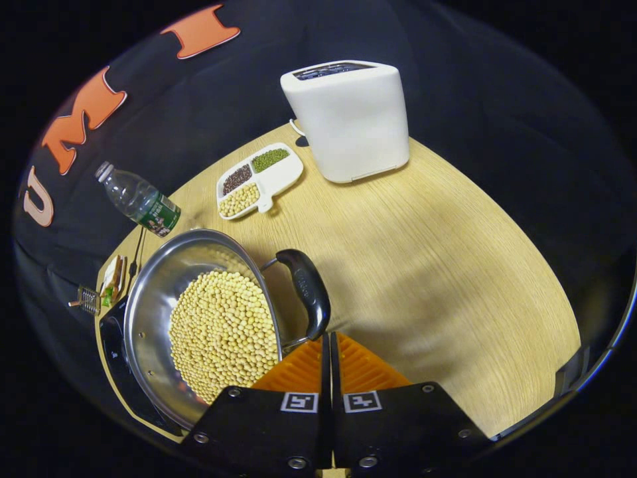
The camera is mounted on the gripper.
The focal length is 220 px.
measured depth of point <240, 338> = 19.0 centimetres
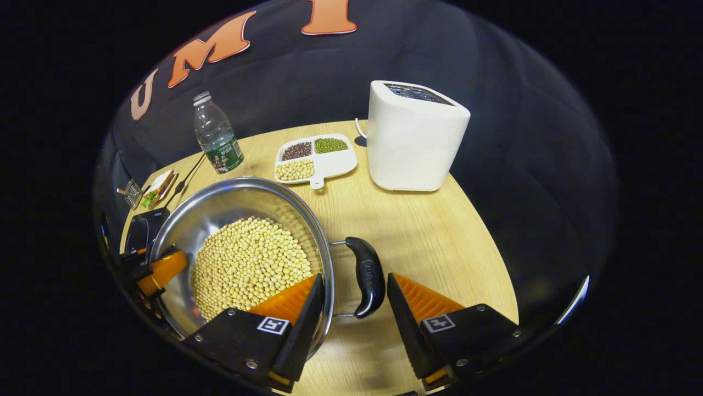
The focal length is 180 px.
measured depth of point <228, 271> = 16.8 centimetres
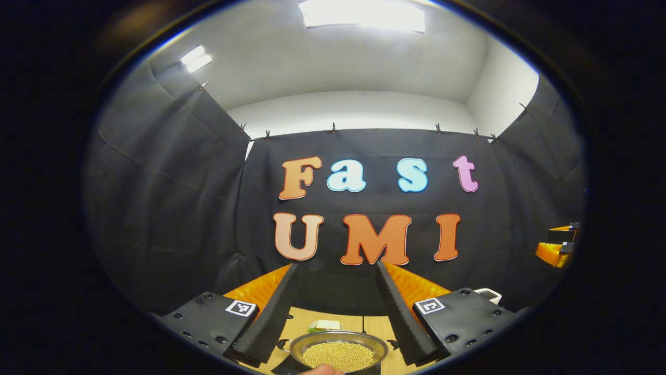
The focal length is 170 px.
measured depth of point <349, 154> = 104.5 centimetres
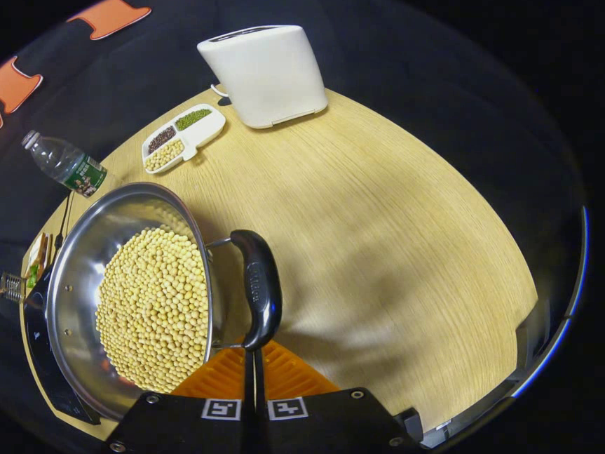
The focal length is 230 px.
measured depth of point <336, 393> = 6.4 centimetres
